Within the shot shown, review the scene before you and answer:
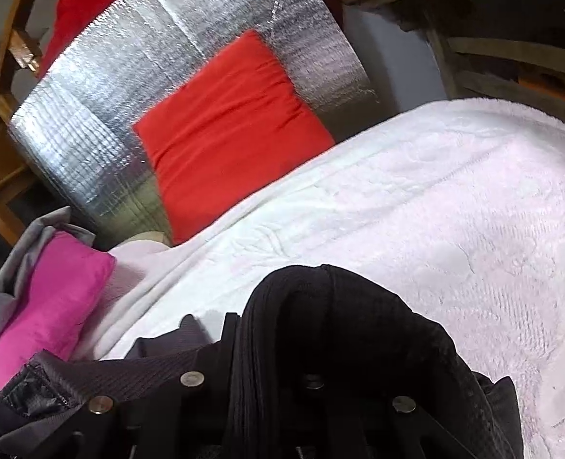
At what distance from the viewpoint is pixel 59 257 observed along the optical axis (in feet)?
1.284

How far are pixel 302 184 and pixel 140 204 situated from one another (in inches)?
25.27

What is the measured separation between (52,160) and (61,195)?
131 millimetres

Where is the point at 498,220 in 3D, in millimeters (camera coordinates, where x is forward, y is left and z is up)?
(202, -184, 10)

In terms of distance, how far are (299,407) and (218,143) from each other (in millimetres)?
576

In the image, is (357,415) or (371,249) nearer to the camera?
(357,415)

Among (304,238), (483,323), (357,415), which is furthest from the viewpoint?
(304,238)

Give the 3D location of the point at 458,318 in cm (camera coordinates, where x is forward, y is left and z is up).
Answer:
(16.9, -12.0, -5.7)

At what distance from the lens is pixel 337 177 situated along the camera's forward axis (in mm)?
396

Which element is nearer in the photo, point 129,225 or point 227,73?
point 227,73

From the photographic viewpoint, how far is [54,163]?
0.723 meters

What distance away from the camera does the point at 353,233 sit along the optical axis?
293mm

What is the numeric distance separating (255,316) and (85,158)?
0.909 meters

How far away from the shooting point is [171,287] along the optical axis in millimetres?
420

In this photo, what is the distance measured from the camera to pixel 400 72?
0.692m

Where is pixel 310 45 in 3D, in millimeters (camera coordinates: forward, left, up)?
(624, -80, 450)

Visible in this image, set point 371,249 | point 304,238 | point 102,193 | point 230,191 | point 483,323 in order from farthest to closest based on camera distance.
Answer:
1. point 102,193
2. point 230,191
3. point 304,238
4. point 371,249
5. point 483,323

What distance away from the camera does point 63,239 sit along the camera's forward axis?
1.473 ft

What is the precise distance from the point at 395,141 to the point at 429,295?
0.269 metres

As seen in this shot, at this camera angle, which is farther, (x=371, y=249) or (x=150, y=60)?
(x=150, y=60)

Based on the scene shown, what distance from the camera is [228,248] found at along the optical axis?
407 millimetres

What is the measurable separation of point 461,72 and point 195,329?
33.91 inches

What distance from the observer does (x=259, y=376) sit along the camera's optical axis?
0.250 ft
